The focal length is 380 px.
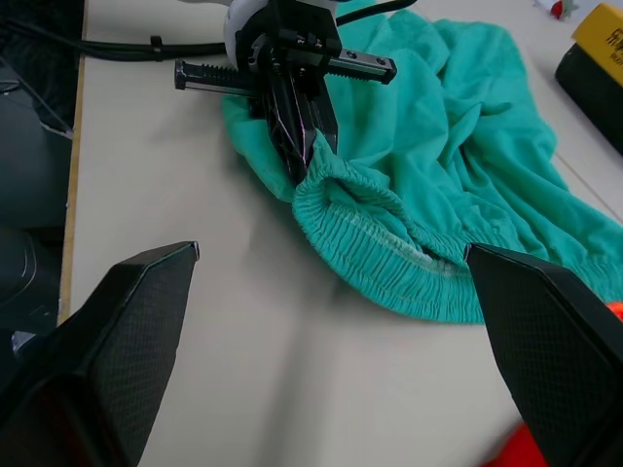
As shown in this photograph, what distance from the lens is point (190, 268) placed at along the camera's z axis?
0.331 feet

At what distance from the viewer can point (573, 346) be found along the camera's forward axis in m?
0.06

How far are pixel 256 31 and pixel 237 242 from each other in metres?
0.11

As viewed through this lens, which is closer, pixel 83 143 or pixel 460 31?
pixel 83 143

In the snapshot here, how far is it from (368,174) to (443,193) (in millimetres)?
57

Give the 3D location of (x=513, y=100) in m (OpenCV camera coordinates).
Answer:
(0.168, -0.108, 0.316)

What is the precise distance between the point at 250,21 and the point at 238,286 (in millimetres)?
137

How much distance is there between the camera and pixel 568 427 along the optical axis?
0.206ft

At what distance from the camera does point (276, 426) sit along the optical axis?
0.15 meters

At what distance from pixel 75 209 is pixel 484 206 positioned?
0.767 ft

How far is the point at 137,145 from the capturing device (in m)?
0.23

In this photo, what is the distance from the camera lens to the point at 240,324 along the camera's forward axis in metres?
0.17

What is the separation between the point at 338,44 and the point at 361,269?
0.11m

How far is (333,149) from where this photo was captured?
19.2 cm

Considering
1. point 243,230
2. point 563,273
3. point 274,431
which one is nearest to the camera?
point 563,273

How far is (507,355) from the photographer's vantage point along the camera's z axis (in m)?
0.08

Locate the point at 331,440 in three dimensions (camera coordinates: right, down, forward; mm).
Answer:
(8, 85, 153)

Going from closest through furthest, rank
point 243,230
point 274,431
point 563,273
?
1. point 563,273
2. point 274,431
3. point 243,230

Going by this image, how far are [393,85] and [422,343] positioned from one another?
165 millimetres

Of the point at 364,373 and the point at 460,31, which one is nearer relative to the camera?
the point at 364,373

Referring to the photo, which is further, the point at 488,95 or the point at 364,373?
the point at 488,95

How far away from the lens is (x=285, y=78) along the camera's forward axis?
0.19 m

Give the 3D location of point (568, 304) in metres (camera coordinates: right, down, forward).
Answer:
(0.043, 0.012, 0.064)
